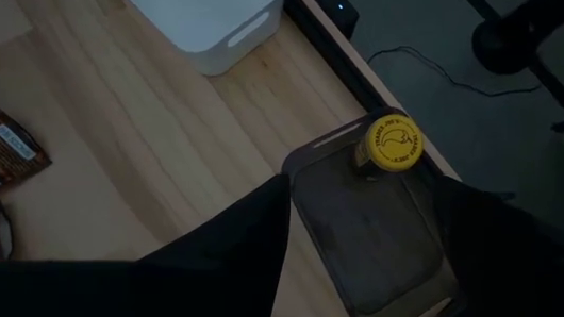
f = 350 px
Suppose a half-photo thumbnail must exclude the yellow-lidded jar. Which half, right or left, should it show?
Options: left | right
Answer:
left
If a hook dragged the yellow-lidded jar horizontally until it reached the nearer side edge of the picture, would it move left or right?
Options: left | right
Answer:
right
